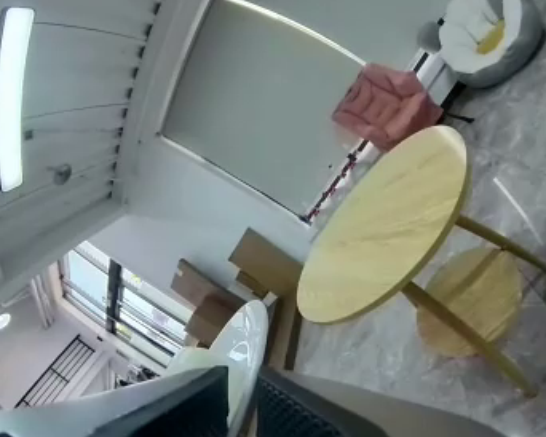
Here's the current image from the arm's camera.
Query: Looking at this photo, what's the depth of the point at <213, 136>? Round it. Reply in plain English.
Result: About 2.7 m from the camera.
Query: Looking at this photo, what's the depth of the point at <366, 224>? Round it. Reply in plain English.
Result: About 0.6 m from the camera.
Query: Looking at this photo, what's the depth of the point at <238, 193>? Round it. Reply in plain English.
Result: About 2.8 m from the camera.
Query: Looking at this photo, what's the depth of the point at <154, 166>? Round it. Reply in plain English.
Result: About 2.8 m from the camera.
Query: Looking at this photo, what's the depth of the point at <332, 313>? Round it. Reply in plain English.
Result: About 0.4 m from the camera.
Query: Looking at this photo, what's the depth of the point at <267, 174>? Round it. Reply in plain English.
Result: About 2.8 m from the camera.
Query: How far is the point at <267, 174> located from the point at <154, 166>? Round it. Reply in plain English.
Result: Roughly 1.4 m.
